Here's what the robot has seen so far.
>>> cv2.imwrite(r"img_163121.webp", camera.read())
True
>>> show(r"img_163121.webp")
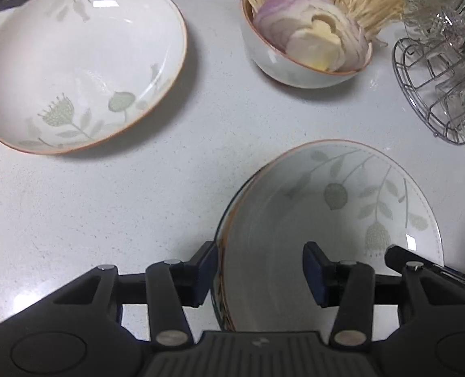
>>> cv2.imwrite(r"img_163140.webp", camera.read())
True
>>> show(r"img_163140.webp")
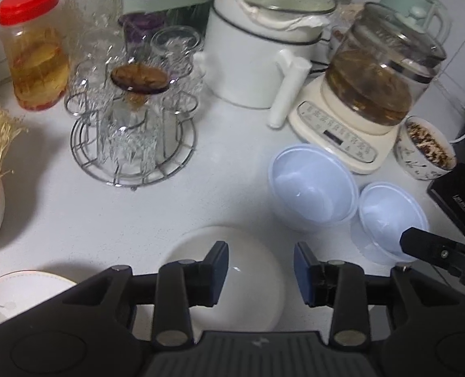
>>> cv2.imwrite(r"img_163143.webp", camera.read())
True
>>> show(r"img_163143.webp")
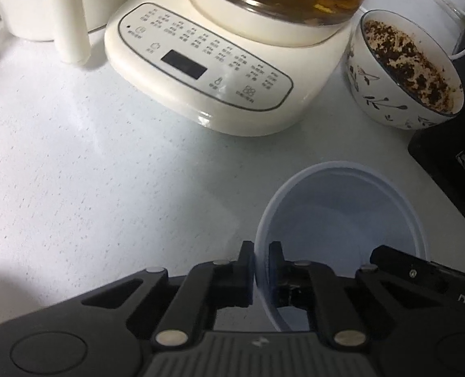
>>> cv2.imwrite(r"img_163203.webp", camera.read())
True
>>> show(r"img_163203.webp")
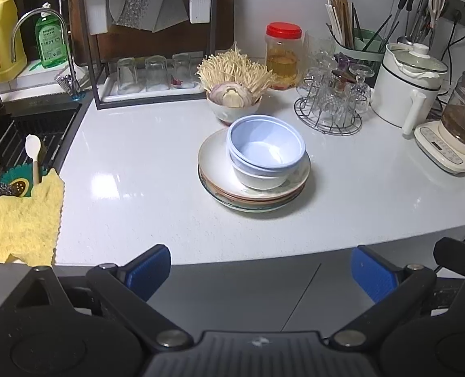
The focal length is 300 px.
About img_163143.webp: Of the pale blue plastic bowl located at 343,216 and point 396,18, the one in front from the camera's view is the pale blue plastic bowl located at 343,216.
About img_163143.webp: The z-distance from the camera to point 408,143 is 260 mm.
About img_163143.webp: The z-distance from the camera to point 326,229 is 194 mm.
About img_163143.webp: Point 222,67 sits 196 mm from the camera.
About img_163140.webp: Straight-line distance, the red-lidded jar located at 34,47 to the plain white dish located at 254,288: 418 mm.
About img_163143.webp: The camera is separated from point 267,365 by 53 mm.
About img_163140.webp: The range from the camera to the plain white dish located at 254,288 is 315 mm.
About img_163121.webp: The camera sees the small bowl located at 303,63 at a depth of 203 mm.
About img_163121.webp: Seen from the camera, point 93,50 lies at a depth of 230 mm.
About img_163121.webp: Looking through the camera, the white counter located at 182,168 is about 227 mm away.
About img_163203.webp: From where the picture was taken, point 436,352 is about 46 mm away.
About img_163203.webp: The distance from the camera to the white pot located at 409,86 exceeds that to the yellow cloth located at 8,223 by 182 mm.
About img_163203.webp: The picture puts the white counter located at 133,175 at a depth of 534 mm.
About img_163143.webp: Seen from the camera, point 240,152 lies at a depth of 218 mm.
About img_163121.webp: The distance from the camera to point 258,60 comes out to 222 mm.
